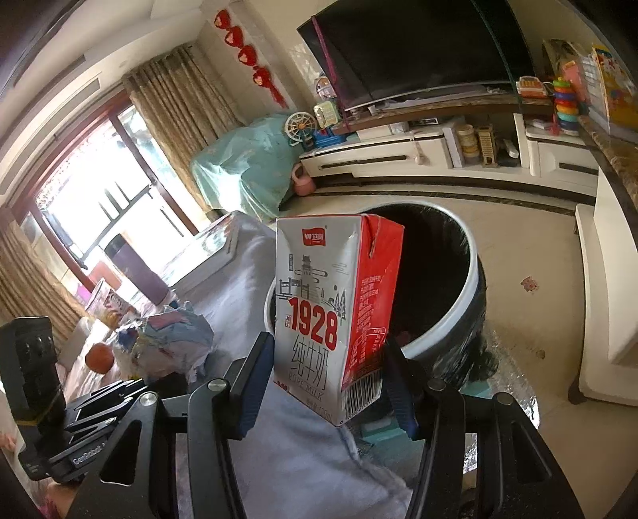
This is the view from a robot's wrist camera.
> In terms of distance to the camera, which is greater: pixel (310,168) or pixel (292,363)?
pixel (310,168)
> Distance, pixel (343,233) to pixel (312,250) in centimeters?
1.5 cm
> Of pixel (154,282) and pixel (500,187), which has the smaller depth?
pixel (154,282)
> distance from camera to pixel (312,250) in centimeters?
8.9 cm
